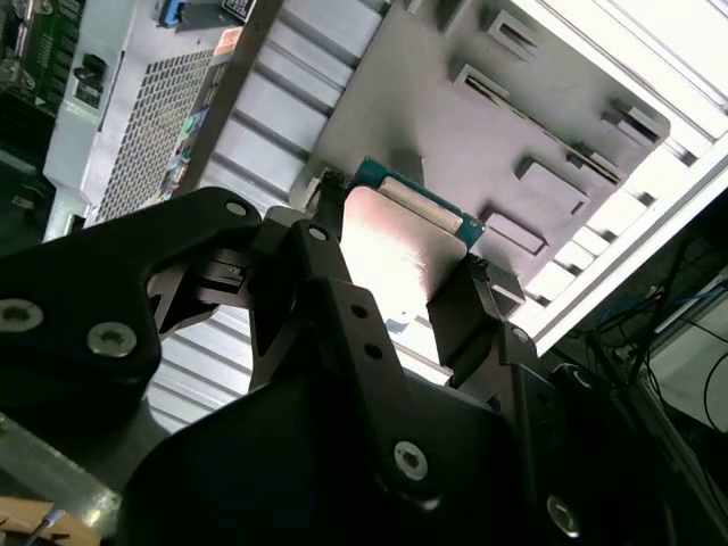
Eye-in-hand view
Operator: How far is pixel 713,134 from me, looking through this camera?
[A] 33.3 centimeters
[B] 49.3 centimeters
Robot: [A]
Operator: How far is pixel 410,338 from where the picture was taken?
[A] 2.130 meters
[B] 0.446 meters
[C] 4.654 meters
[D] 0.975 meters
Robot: [B]
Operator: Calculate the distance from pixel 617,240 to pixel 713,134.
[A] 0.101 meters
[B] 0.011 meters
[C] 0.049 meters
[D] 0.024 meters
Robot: [A]
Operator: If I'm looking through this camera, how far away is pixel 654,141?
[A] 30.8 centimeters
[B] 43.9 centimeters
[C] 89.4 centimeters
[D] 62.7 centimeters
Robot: [A]
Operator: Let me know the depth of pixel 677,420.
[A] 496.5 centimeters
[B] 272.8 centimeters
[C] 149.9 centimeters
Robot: [C]
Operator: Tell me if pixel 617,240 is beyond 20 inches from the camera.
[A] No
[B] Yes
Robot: [A]
